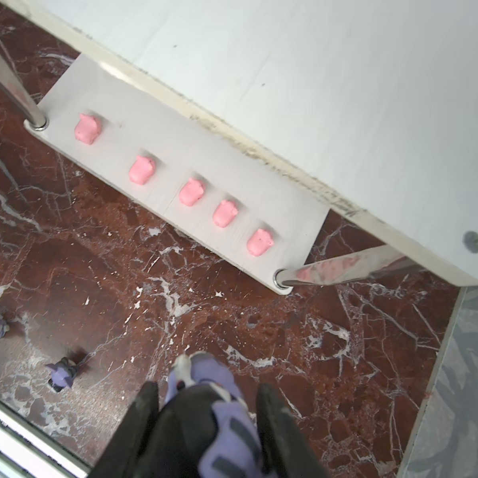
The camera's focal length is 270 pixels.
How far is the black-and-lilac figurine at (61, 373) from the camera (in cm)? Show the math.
Real span ≈ 4.1 cm
Opposite edges: (50, 378), (77, 368)
Span in the image = sqrt((77 - 50)^2 + (378 - 368)^2) = 29 px
Depth = focal length * real span / span in the image = 270 * 4.1 / 29 = 38.2 cm
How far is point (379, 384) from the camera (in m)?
0.480
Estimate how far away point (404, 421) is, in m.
0.473
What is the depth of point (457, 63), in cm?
18.1
